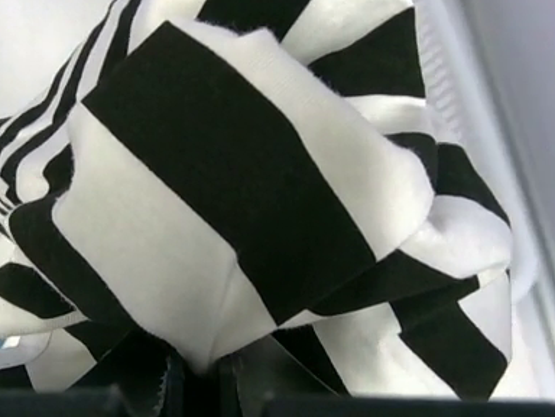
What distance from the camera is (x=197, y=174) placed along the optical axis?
3.67 inches

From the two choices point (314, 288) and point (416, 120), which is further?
point (416, 120)

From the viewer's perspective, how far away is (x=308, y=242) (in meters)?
0.10

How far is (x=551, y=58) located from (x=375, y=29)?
0.52 metres

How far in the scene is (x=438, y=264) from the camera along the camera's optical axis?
0.11 m

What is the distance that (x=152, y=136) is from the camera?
9.3 cm

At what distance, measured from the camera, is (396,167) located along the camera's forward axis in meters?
0.10

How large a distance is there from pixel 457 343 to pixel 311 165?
5.6 cm

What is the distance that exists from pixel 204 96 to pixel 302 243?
3.0 cm

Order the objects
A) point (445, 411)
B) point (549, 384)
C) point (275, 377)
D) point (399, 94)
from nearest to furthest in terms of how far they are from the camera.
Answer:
point (445, 411) → point (275, 377) → point (399, 94) → point (549, 384)

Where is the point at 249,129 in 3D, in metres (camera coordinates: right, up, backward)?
(-0.005, 0.013, -0.094)

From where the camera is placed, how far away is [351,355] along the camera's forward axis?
123mm

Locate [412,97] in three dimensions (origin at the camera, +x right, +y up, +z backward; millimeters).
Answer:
(27, 22, -119)

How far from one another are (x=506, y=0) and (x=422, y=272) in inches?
23.25

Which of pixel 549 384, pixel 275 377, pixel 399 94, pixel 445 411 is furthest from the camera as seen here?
pixel 549 384

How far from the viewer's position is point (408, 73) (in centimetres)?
11.9

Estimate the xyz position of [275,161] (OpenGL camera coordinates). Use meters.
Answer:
(-0.001, 0.008, -0.095)

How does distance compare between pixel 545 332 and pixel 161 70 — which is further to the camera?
pixel 545 332

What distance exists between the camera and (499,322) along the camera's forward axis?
0.13 metres

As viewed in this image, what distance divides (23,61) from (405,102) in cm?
51.6

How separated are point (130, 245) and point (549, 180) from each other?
58.3 centimetres

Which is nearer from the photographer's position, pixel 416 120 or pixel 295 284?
pixel 295 284

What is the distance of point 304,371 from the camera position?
0.293ft
